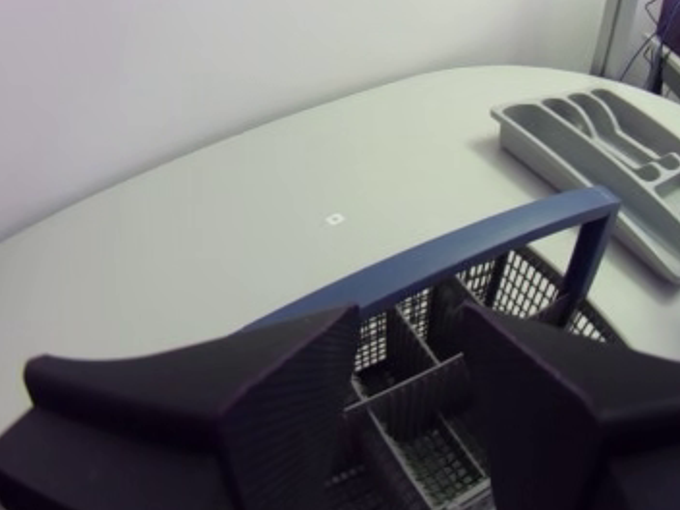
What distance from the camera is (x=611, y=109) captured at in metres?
0.634

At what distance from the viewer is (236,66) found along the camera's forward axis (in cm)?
61.2

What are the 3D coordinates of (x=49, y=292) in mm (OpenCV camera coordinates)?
(-356, 56, 448)

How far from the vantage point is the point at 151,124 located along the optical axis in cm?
59.1

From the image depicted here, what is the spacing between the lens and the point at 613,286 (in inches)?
15.97

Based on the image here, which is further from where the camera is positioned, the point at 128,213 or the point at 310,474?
the point at 128,213

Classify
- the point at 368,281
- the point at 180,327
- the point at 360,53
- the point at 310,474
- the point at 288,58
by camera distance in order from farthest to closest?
the point at 360,53
the point at 288,58
the point at 180,327
the point at 368,281
the point at 310,474

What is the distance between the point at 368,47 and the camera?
28.25 inches

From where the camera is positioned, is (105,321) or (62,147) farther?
(62,147)

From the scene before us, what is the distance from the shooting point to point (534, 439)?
0.059 meters

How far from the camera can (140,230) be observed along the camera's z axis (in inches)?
20.31

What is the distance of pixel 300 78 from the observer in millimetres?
685

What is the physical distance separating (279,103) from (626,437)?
0.722m

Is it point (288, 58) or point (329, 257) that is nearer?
point (329, 257)

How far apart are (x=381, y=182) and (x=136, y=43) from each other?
391 millimetres

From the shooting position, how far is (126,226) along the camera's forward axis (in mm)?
524

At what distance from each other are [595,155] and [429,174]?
23.4 cm

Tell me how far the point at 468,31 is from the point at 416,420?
0.820 metres

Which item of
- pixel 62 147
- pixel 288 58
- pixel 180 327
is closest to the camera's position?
pixel 180 327

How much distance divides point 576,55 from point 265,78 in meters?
0.989

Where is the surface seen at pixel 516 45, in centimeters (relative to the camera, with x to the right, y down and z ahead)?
(42.3, -51.1, 91.7)

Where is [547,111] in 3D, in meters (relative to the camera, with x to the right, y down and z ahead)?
(0.303, -0.209, 0.566)

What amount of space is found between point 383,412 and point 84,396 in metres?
0.225
